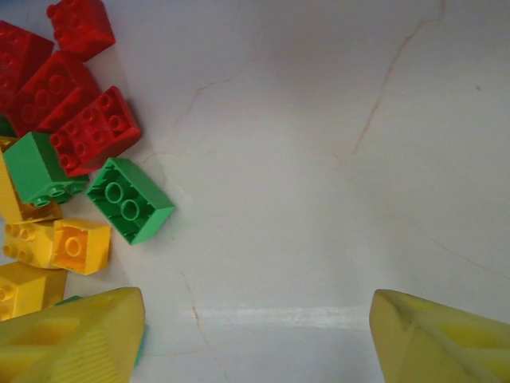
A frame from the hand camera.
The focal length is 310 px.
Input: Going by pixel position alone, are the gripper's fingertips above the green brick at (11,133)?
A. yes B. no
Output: B.
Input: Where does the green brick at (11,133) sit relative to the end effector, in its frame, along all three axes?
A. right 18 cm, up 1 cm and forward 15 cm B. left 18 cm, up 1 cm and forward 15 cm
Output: B.
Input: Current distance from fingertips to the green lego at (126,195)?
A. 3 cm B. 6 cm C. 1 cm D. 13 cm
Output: D.
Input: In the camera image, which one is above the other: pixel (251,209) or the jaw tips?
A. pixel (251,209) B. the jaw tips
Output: A.
